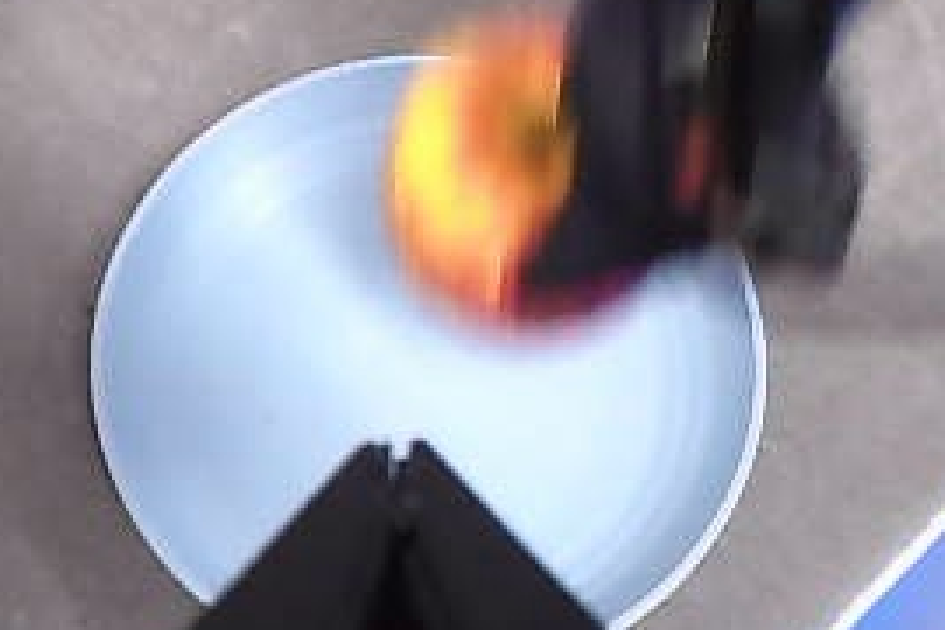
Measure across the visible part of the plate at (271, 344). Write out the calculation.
Physical size ≈ 20.0 cm
Edge pixels: (97, 314), (761, 359)
Apparent size = √((761 - 97)² + (359 - 314)²) = 666 px
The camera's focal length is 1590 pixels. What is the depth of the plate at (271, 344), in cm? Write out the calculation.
Depth = focal length × physical size / apparent size = 1590 × 20.0 / 666 = 47.7 cm
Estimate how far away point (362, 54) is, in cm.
54.7
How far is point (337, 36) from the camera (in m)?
0.551
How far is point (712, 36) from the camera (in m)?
0.320
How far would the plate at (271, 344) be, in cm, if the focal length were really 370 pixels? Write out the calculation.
Depth = focal length × physical size / apparent size = 370 × 20.0 / 666 = 11.1 cm
